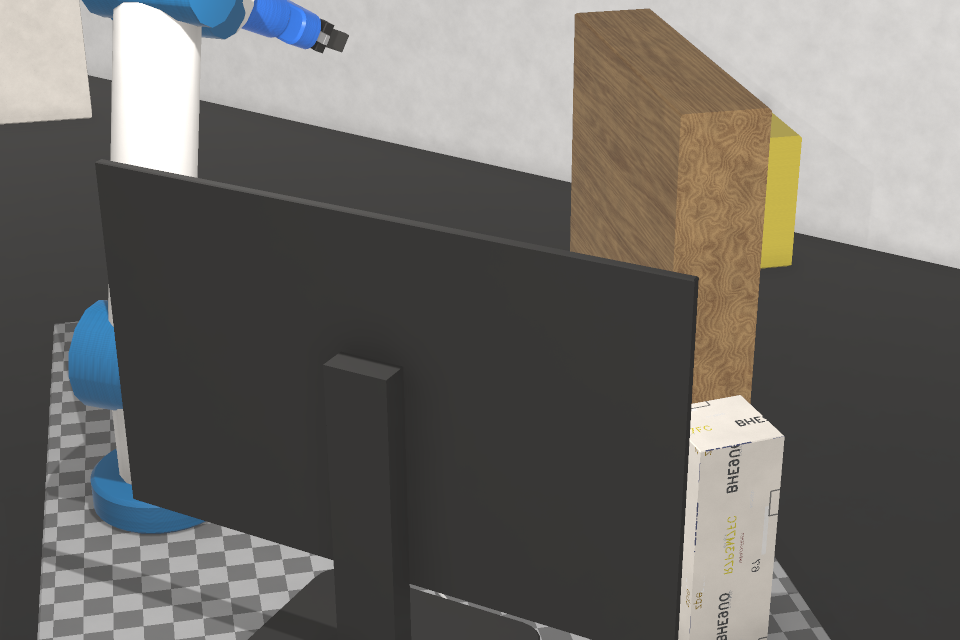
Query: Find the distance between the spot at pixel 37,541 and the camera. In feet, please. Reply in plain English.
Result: Maybe 8.8 ft.
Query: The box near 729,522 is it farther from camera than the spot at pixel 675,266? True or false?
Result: false
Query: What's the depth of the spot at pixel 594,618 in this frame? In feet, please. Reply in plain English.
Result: It's roughly 4.0 ft from the lens.
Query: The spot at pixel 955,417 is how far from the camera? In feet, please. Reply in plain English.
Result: I'd estimate 10.0 ft.
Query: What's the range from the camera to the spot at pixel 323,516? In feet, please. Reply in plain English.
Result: It's roughly 4.3 ft from the lens.
